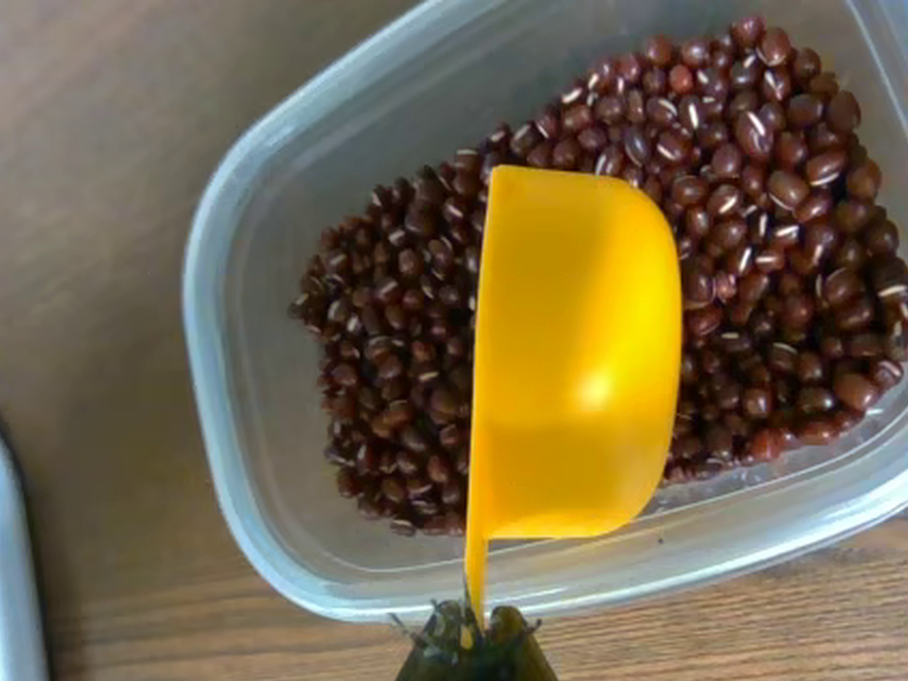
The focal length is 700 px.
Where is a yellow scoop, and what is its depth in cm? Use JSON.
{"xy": [581, 288], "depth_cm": 11.0}
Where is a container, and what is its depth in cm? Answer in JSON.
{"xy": [472, 61], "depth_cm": 14.8}
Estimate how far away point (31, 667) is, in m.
0.293
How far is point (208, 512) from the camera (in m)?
0.266
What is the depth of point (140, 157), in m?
0.297
